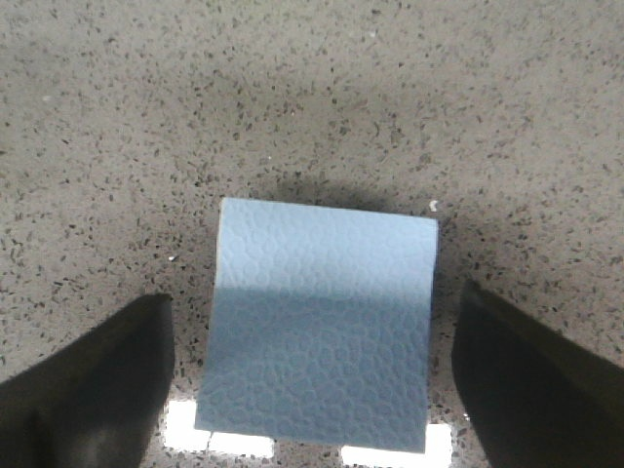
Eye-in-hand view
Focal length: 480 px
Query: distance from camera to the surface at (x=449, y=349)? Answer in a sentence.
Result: I'd estimate 18.5 cm.
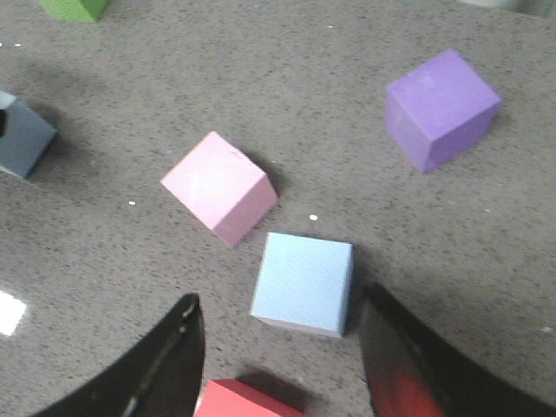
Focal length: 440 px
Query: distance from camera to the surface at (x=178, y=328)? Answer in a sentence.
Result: I'd estimate 9.4 cm.
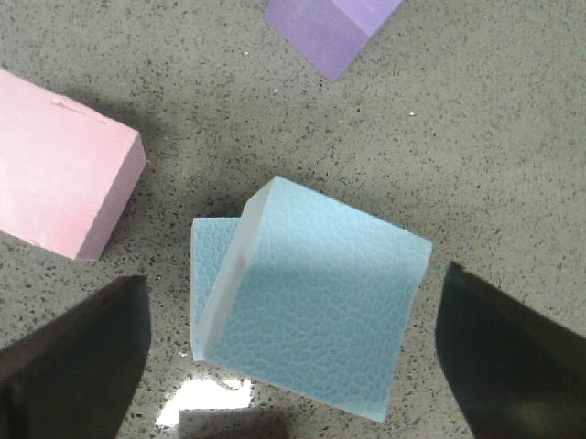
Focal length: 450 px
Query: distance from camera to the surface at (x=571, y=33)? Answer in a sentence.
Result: I'd estimate 34.4 cm.
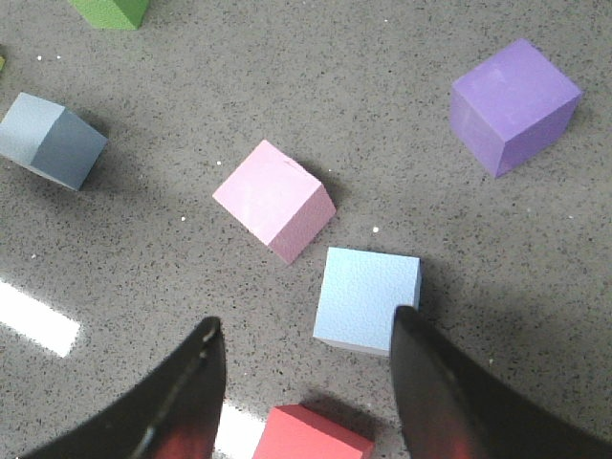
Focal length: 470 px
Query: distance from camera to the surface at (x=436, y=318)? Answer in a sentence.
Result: I'd estimate 34.1 cm.
